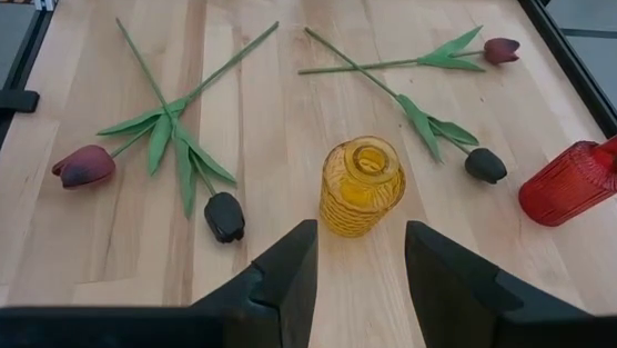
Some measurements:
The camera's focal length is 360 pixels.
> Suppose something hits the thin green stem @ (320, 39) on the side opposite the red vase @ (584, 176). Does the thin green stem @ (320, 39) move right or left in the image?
Right.
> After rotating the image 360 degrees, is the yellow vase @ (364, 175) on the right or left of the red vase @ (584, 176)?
Left.
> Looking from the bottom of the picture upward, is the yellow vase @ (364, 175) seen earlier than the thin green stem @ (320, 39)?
Yes.
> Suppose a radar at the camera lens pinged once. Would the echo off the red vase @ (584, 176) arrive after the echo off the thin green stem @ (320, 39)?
No.
